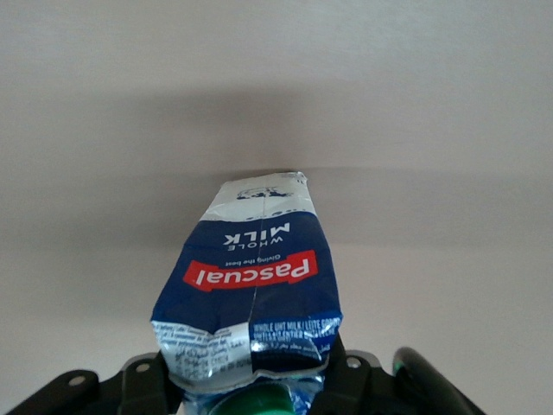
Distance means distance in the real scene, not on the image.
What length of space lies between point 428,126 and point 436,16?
0.281ft

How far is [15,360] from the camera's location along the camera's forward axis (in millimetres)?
456

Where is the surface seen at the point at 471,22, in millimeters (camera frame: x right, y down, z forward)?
(151, -146, 260)

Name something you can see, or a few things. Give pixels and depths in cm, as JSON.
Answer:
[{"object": "milk", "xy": [255, 277], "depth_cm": 12.4}]

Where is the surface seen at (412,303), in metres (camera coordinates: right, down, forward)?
(0.150, 0.105, 0.371)

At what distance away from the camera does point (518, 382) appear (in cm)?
40.9

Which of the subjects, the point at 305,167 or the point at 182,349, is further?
the point at 305,167

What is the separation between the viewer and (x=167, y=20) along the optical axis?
27.4 centimetres

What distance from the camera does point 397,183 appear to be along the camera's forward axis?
0.317m

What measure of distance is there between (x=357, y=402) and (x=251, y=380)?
0.107 feet

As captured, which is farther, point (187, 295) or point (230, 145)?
point (230, 145)

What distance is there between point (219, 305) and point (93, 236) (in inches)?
12.41

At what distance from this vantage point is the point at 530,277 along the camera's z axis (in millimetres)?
348

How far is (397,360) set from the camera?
380 mm

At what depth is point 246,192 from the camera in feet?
0.782

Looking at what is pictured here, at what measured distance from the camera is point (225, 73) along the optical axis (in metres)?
0.288

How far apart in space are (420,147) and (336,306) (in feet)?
0.789

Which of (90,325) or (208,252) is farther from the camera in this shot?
(90,325)
